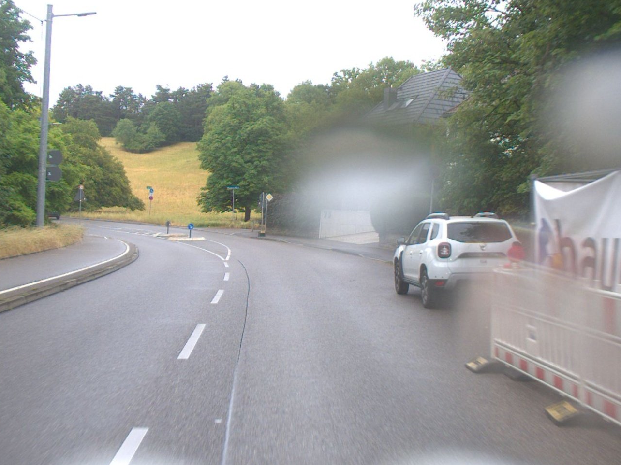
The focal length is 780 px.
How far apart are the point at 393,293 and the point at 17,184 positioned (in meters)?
22.8

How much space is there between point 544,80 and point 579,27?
1.09 metres

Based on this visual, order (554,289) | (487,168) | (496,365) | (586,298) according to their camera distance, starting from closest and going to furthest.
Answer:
(586,298) < (554,289) < (496,365) < (487,168)

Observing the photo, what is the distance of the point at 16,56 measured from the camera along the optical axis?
48616mm

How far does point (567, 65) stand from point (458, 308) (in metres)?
4.40

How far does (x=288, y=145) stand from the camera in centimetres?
7864

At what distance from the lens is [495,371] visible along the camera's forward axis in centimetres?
824

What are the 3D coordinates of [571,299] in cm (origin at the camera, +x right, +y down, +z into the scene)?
(217, 53, 659)

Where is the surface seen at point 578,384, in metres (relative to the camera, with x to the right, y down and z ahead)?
(2.22, 1.21, 6.58)

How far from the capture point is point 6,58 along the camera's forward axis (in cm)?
4871

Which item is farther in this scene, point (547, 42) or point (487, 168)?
point (487, 168)

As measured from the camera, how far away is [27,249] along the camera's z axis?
84.2 feet

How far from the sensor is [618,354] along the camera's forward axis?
19.2ft

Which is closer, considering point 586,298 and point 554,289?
point 586,298

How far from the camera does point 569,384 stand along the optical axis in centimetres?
669

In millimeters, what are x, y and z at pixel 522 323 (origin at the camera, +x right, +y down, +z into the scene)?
(2081, 851, 7771)

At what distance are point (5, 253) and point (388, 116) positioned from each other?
4043cm

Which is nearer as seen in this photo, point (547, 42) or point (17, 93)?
point (547, 42)

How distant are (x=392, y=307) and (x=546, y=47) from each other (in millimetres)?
5082

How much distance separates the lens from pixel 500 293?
830 cm

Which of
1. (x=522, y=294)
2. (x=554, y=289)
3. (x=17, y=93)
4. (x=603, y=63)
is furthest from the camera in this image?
(x=17, y=93)

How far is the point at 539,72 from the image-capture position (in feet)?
46.8

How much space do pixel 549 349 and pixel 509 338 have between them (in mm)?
1054
